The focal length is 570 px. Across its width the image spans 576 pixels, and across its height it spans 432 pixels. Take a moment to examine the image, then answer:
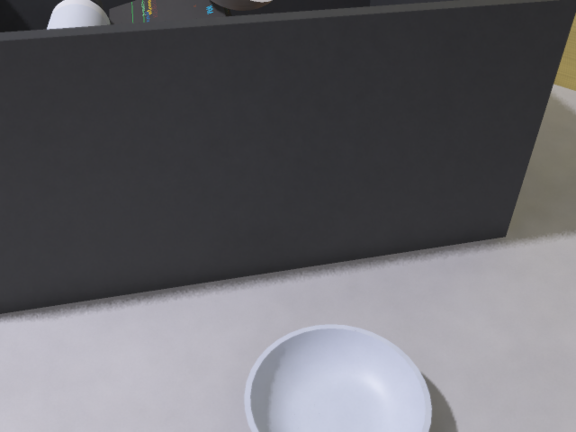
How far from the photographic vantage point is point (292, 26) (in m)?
0.285

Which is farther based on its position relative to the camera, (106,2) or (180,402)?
(106,2)

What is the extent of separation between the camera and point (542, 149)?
1.683 ft

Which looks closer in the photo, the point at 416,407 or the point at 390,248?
the point at 416,407

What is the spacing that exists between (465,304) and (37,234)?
10.36 inches

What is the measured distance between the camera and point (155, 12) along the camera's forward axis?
0.463 metres

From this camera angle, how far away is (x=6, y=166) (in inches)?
11.67

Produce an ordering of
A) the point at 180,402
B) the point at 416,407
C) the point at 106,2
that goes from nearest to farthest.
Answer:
the point at 416,407
the point at 180,402
the point at 106,2

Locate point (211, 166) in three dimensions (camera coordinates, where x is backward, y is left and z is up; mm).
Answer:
(-324, 44, 28)

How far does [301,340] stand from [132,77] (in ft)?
0.539

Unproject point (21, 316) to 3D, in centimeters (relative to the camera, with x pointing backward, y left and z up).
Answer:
(-35.4, 16.5, -6.2)

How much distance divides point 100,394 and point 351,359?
0.138 metres

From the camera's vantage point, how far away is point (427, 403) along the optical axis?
0.279 meters

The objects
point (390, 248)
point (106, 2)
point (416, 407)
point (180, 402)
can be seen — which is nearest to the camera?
point (416, 407)

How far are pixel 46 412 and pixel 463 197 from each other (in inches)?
11.17

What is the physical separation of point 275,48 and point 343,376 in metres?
0.179

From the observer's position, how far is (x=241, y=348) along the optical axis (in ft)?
1.098

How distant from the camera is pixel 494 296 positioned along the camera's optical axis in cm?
36.9

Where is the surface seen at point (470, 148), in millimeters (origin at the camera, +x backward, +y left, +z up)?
(-359, -115, 42)

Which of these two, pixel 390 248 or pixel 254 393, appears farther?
pixel 390 248

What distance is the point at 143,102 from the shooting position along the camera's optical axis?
0.292 metres

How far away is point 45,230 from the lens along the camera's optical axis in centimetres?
32.6
